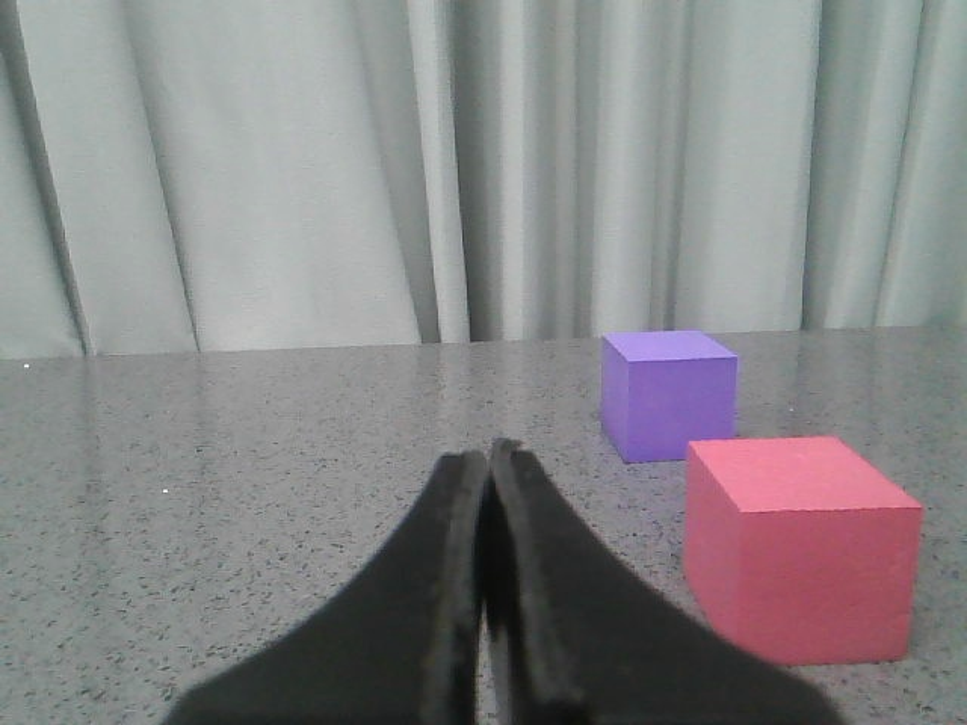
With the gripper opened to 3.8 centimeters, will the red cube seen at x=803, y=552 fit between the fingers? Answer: no
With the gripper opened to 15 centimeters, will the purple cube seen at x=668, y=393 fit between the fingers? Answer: yes
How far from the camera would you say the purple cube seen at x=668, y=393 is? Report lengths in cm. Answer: 40.6
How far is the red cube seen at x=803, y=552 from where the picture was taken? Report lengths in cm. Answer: 24.5
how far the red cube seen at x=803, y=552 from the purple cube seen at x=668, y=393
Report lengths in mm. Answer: 166
